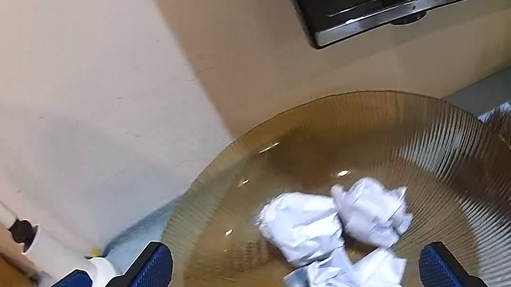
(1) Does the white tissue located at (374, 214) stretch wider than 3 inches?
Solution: nope
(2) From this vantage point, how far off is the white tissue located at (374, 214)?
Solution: Around 196 millimetres.
